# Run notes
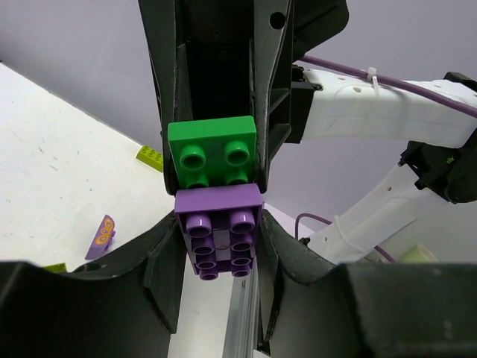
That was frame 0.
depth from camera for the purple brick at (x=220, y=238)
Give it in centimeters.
About 12.5 cm from the camera.
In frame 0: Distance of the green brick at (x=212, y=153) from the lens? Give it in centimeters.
The camera is 10.9 cm from the green brick at (x=212, y=153).
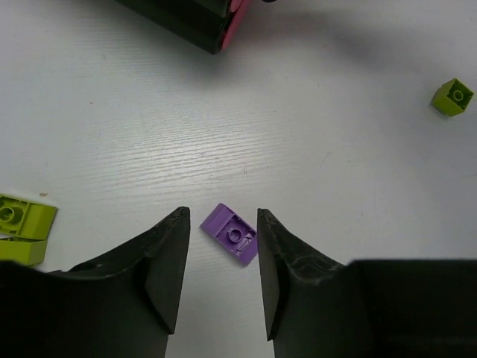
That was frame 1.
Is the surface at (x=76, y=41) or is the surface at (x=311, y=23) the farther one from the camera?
The surface at (x=311, y=23) is further.
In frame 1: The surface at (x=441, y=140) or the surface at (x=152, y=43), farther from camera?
Farther: the surface at (x=441, y=140)
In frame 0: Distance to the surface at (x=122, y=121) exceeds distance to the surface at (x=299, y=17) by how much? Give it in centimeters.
Depth difference is 47.5 cm.
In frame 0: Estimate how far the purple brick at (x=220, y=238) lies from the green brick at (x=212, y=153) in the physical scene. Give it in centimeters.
Straight line: 3.8 cm.
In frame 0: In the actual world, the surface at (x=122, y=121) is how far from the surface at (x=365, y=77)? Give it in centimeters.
Straight line: 56.7 cm.
